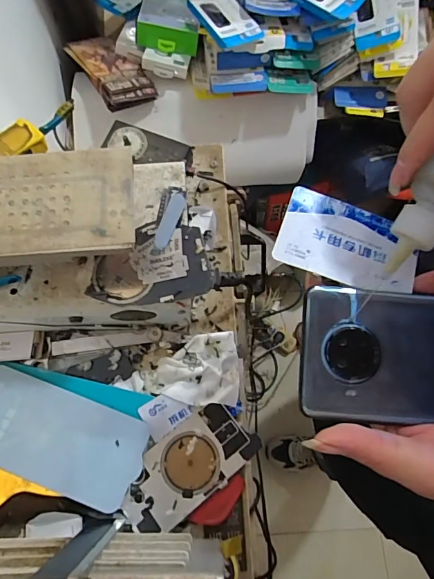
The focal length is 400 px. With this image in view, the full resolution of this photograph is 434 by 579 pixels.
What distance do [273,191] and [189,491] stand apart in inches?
36.95

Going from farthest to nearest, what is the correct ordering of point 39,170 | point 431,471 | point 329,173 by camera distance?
point 329,173 → point 39,170 → point 431,471

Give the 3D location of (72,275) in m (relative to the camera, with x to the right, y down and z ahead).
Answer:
(-0.122, -0.012, 0.337)

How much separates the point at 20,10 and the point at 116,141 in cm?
67.1

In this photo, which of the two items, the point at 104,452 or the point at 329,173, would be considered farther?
the point at 329,173

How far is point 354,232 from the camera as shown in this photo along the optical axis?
251mm

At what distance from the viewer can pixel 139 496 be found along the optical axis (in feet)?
1.165

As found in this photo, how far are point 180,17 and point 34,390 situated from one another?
91.7 centimetres

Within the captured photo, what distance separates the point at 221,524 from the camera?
36.1 cm

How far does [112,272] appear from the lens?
33.7cm

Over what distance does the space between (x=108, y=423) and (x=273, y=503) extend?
1161mm

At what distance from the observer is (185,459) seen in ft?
1.202

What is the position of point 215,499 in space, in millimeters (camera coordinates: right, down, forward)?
(-2, 188, 359)

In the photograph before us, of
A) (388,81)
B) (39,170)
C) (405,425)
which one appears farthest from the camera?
(388,81)

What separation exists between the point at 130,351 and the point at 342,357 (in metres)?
0.229

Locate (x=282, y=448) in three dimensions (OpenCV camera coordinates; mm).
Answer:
(213, 513, 1298)

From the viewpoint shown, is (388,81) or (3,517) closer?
(3,517)

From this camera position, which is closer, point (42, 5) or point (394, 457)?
point (394, 457)

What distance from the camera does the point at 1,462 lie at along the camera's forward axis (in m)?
0.343

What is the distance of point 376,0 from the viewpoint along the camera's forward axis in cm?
92.5

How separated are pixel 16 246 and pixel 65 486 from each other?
0.672 ft

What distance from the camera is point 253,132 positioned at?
982 mm

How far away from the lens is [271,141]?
99.9 centimetres
